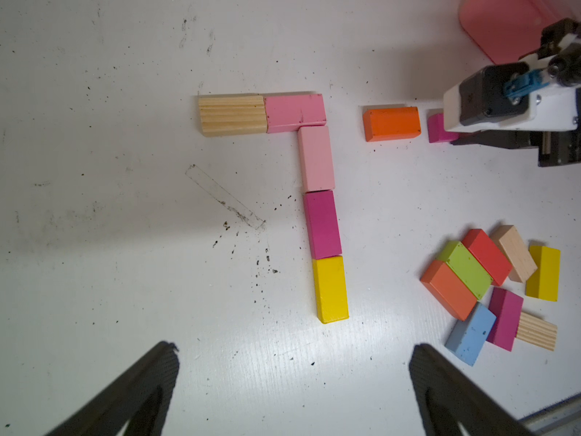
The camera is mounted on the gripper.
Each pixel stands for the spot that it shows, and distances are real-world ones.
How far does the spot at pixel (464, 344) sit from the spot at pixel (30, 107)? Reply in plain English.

Straight line: 464 mm.

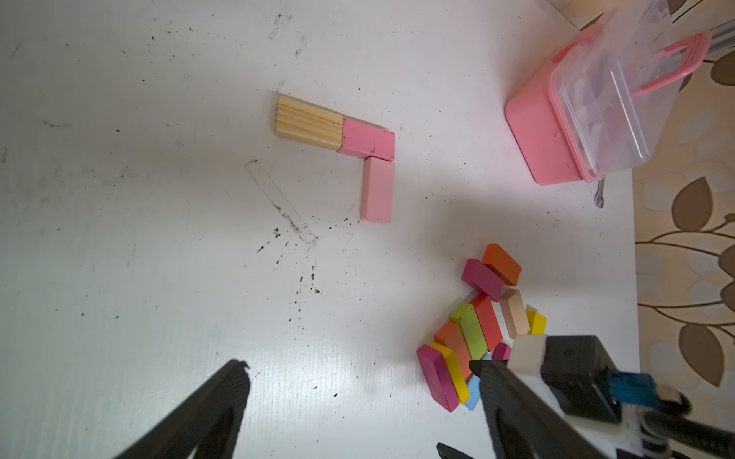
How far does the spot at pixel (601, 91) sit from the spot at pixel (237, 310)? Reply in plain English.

Straight line: 449 mm.

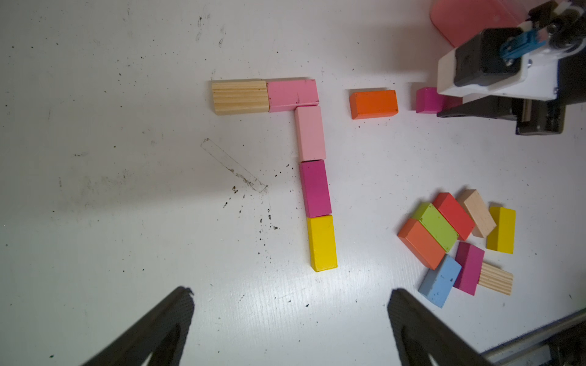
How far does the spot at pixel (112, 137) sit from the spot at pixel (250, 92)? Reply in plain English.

Straight line: 149 mm.

